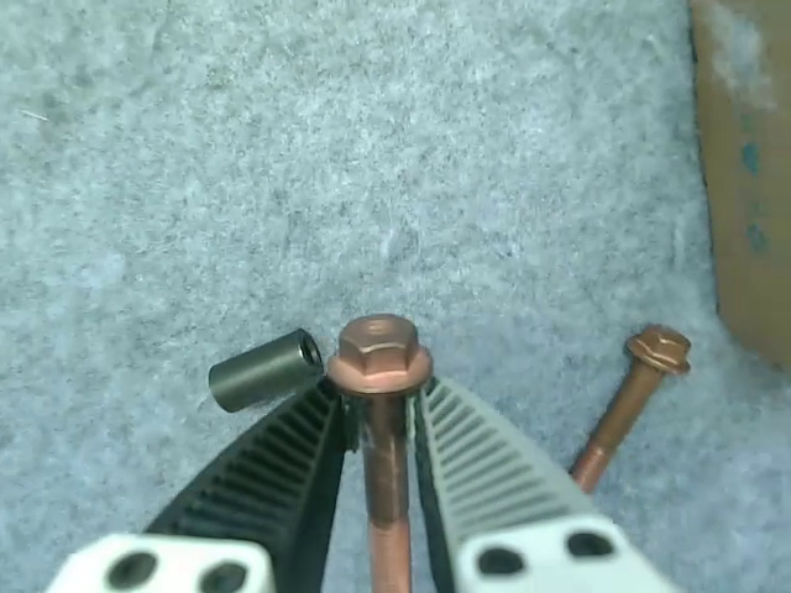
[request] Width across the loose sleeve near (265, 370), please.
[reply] Around 18 millimetres
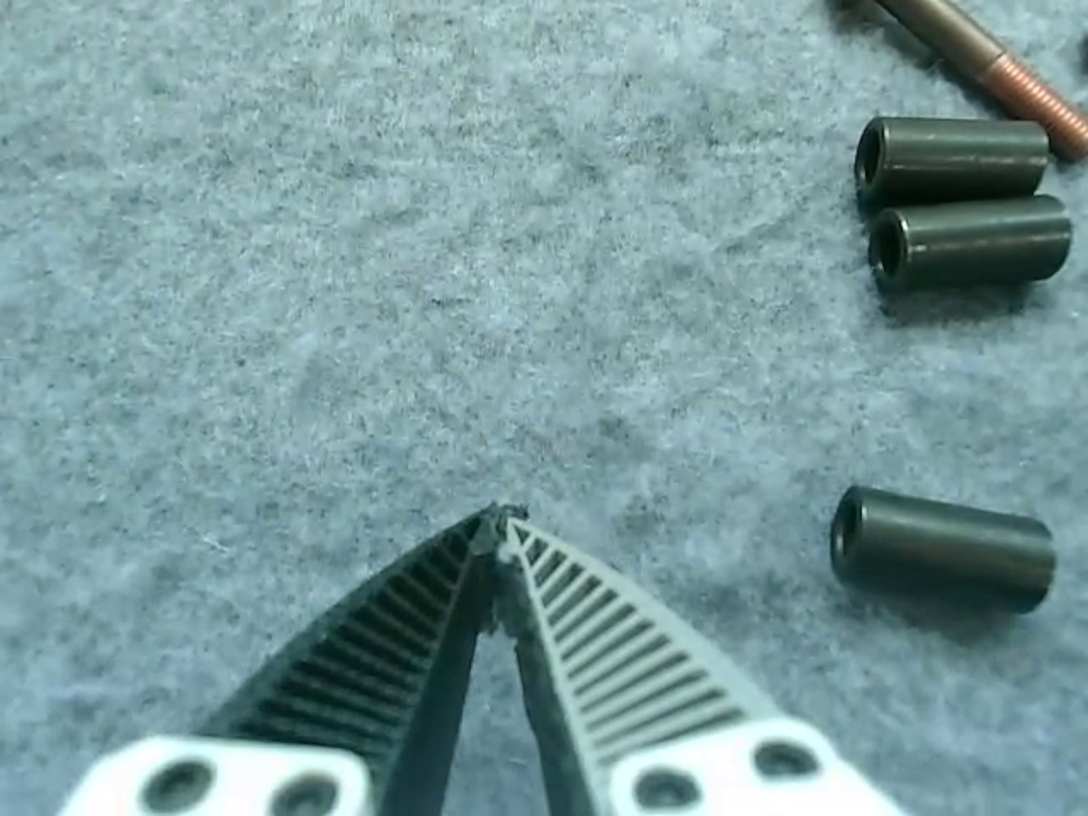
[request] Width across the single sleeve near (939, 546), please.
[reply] Around 17 millimetres
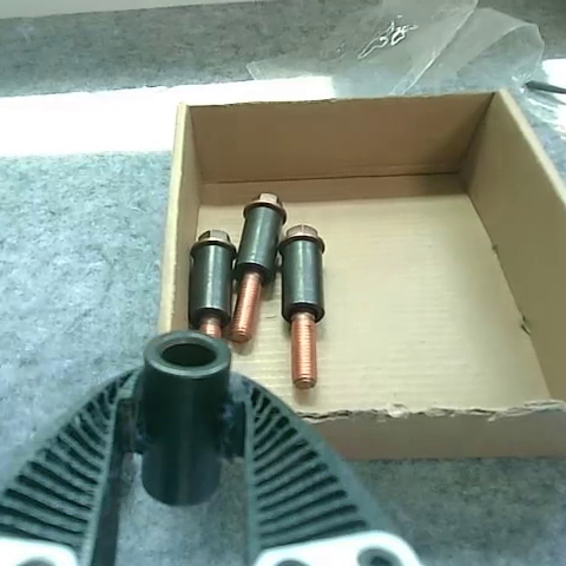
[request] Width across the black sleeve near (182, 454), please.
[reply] Around 19 millimetres
